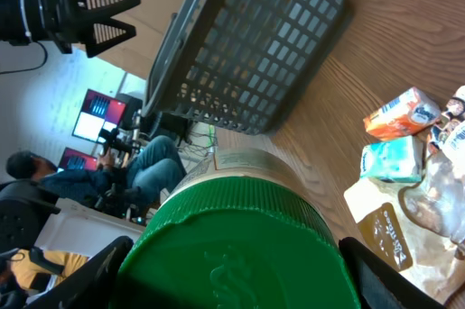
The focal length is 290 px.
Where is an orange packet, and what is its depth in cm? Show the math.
Location: (403, 118)
Opposite edges: (391, 102), (412, 134)
Size in the image = sqrt((412 - 391)^2 + (134 - 102)^2) = 38 px
Physical size ≈ 5.0 cm
Depth = focal length * physical size / size in the image = 290 * 5.0 / 38 = 38.2 cm
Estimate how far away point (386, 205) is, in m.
0.332
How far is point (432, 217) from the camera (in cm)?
30.7
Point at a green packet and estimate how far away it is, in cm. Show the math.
Location: (390, 164)
Opposite edges: (361, 159), (422, 159)
Size in the image = 422 - 361 = 61 px
Physical size ≈ 7.3 cm
Depth = focal length * physical size / size in the image = 290 * 7.3 / 61 = 34.7 cm
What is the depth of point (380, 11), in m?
0.513
